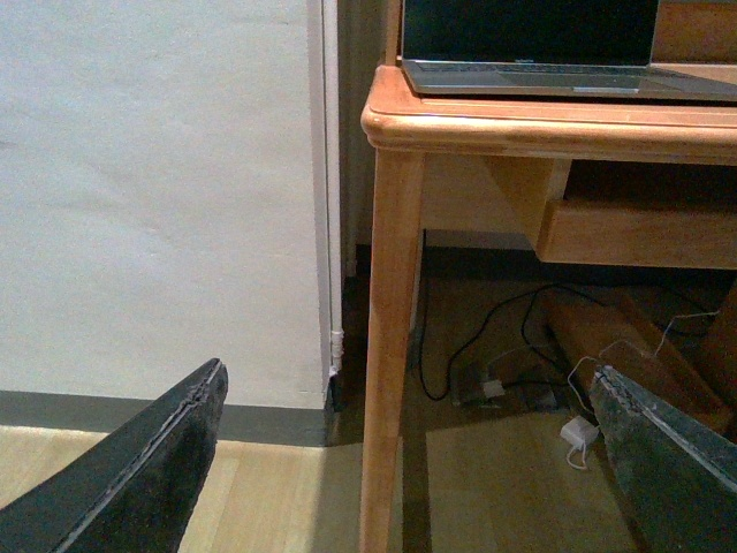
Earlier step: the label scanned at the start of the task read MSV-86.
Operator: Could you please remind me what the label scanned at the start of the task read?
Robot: It read MSV-86.
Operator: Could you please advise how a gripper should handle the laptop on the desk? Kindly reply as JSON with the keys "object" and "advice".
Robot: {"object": "laptop", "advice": "Hold it firmly but gently by the base, keep it level, and avoid pressing on or lifting it by the screen."}
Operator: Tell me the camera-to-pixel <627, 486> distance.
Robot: 0.089 m
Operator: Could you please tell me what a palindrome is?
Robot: A palindrome is a word or phrase that reads the same forwards and backwards, such as "level".
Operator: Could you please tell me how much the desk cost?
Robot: The photo can't show its price.
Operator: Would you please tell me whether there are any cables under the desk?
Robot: Yes, there are cables on the floor under the desk.
